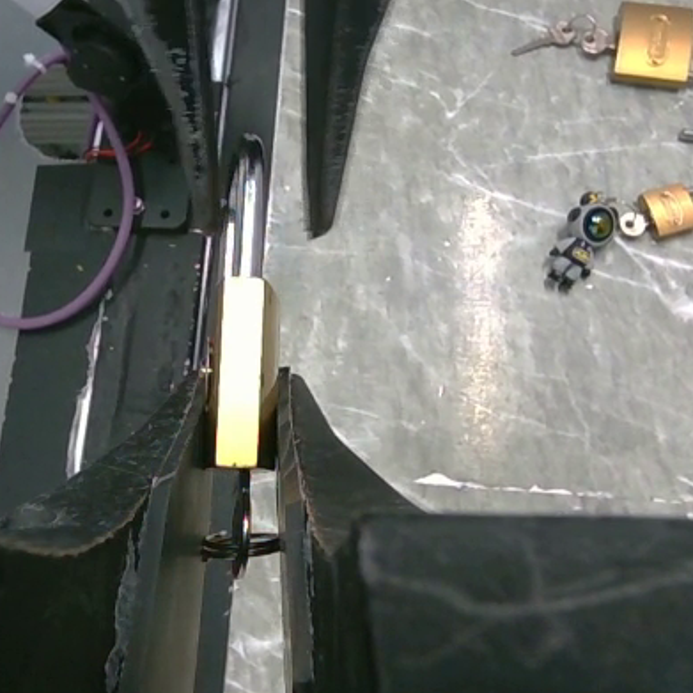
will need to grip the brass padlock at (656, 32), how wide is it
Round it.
5 centimeters
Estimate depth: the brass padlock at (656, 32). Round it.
45 centimeters
